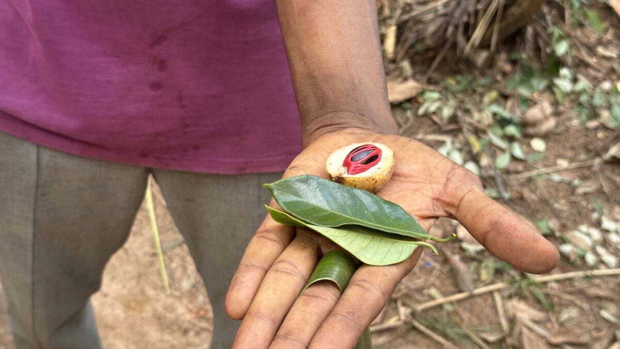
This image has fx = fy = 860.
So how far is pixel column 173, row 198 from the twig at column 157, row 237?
46.9 centimetres.
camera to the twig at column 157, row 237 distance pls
119.2 centimetres.
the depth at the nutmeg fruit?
63.0 centimetres.
